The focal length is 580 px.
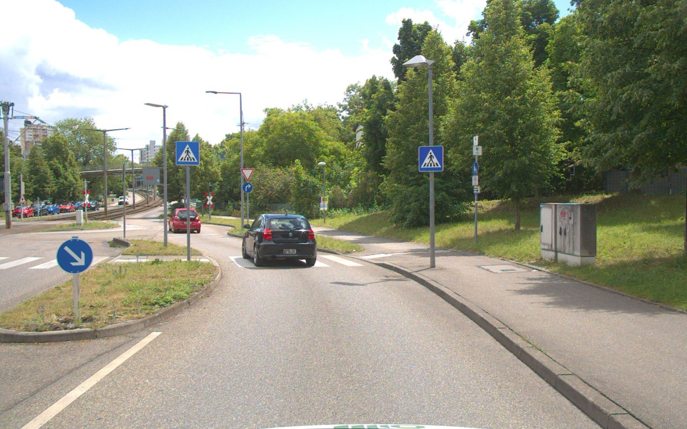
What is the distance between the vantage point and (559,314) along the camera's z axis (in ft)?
25.7

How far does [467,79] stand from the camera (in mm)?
20803

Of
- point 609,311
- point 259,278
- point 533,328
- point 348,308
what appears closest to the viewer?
point 533,328

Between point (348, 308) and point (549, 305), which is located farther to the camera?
point (348, 308)

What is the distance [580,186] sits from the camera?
135 feet

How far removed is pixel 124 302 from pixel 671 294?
7.77 meters

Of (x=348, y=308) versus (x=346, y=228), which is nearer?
(x=348, y=308)

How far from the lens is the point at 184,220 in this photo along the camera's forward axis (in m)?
34.6

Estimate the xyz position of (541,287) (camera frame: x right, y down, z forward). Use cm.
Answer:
(344, 131, 1031)

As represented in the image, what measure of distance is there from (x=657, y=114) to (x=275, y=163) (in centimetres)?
5120

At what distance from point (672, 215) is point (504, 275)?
508 inches

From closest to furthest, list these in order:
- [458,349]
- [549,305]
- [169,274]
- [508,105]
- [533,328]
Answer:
1. [458,349]
2. [533,328]
3. [549,305]
4. [169,274]
5. [508,105]

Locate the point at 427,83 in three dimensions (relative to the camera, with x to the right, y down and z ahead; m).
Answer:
(3.71, -5.77, 27.48)

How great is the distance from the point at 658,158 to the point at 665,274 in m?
2.92

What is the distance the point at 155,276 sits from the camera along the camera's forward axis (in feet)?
38.0

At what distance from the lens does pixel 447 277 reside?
12.3 metres

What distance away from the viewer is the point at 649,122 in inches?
463

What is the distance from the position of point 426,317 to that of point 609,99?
23.9 feet

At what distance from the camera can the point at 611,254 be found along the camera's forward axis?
43.7ft

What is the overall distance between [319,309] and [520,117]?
42.9ft

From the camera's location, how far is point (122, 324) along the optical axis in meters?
7.12

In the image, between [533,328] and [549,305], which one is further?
[549,305]

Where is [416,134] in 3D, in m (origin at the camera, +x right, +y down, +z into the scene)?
(3.09, -3.35, 26.54)
